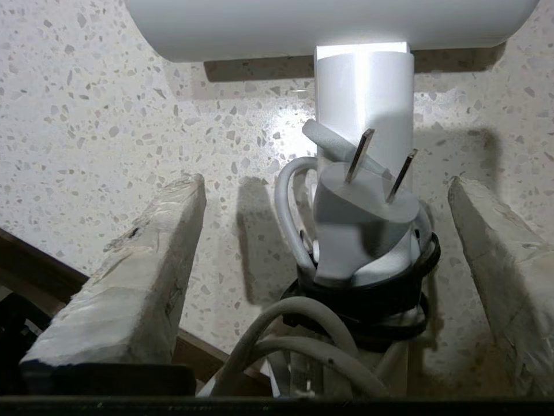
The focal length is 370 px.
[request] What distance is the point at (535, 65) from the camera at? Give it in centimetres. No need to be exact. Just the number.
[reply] 14
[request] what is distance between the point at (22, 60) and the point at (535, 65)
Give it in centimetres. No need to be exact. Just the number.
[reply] 23
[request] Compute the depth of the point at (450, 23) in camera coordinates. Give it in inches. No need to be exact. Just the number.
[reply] 5
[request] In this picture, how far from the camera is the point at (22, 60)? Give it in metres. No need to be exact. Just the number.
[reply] 0.19
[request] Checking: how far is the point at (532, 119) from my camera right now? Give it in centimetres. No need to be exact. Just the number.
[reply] 15
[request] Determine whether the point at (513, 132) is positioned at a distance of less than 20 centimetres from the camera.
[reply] yes
